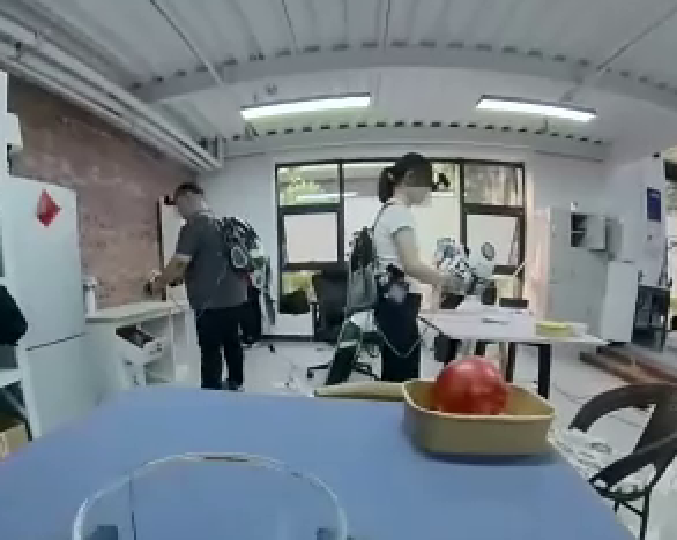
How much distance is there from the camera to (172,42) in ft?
8.320

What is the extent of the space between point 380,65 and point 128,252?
2.852 metres

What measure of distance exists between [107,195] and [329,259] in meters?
3.151

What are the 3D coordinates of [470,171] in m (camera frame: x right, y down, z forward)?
(1.825, -1.364, 5.096)

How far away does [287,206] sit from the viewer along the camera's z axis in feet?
16.993

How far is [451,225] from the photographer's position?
5.086 metres

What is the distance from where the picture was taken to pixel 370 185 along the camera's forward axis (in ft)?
16.925

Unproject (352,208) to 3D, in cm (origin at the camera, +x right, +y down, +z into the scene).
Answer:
(20.4, -85.7, 517.7)

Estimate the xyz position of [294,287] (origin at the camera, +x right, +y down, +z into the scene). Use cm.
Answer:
(-62.8, 24.4, 518.5)

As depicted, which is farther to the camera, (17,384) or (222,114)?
(222,114)

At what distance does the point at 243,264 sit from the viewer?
2393 millimetres

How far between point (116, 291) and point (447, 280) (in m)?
2.757

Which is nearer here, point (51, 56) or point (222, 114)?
point (51, 56)

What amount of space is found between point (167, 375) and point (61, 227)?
1.749 metres

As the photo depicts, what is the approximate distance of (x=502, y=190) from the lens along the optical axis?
5.093 meters

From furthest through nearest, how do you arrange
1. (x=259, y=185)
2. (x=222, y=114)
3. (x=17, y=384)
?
(x=259, y=185) > (x=222, y=114) > (x=17, y=384)

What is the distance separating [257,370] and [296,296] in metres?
1.894

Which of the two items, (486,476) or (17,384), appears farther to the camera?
(17,384)

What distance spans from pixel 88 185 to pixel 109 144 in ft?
1.911

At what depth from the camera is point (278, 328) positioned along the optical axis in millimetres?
4879

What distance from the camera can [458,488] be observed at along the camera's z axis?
0.985 ft

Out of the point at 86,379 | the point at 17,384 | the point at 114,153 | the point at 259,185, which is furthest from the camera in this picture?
the point at 259,185

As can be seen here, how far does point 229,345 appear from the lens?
2591 mm
